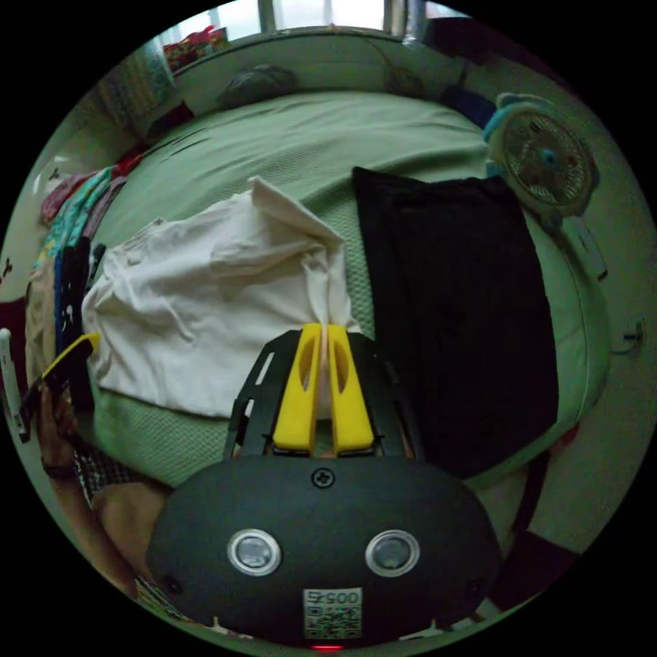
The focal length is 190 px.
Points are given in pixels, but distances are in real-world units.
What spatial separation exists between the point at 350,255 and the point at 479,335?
17.0cm

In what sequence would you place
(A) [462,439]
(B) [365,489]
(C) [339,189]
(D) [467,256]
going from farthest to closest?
(C) [339,189] → (D) [467,256] → (A) [462,439] → (B) [365,489]

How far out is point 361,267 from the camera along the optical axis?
8.00 inches

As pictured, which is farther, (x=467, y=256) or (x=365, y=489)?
(x=467, y=256)

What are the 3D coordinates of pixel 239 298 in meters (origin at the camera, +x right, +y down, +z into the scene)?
(-0.101, -0.038, 0.197)

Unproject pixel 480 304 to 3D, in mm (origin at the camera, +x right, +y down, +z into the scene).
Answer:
(171, -32, 177)

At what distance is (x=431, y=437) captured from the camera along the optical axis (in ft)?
0.50

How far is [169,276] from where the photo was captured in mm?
187

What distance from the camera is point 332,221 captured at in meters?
0.22

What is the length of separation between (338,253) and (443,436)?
21.4 centimetres

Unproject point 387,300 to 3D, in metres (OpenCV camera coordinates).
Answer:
(0.058, -0.033, 0.187)

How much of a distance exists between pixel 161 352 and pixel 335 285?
23.8 cm

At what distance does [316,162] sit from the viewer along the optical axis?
258 mm

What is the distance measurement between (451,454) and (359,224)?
0.905 ft

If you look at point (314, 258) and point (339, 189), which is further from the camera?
point (339, 189)

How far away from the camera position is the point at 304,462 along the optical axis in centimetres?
4.8

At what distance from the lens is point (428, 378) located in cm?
16.6

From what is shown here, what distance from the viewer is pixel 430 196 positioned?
0.669 feet

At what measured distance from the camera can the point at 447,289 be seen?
0.18m

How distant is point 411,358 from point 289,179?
32.4cm

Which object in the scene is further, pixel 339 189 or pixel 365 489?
pixel 339 189

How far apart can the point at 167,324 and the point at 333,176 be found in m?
0.33

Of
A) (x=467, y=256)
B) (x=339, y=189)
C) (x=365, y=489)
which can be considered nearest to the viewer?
(x=365, y=489)
